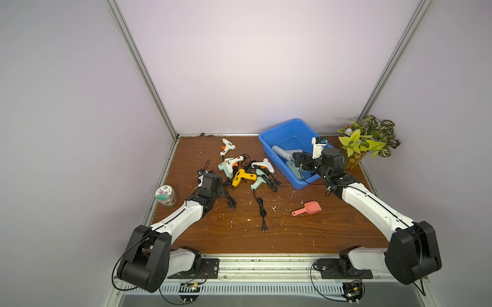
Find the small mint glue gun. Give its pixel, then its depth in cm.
(260, 179), 99.3 cm
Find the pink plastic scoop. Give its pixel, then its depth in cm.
(313, 206), 91.2 cm
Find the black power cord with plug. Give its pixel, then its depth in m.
(263, 212), 0.897 m
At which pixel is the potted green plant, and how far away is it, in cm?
(355, 139), 87.2 cm
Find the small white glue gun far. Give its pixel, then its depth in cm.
(228, 145), 117.4 cm
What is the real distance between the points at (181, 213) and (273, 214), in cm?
48.7
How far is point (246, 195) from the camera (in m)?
0.968
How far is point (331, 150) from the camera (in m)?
0.652
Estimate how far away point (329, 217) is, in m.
0.888
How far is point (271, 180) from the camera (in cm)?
100.5
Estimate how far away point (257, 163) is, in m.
1.065
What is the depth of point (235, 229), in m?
0.861
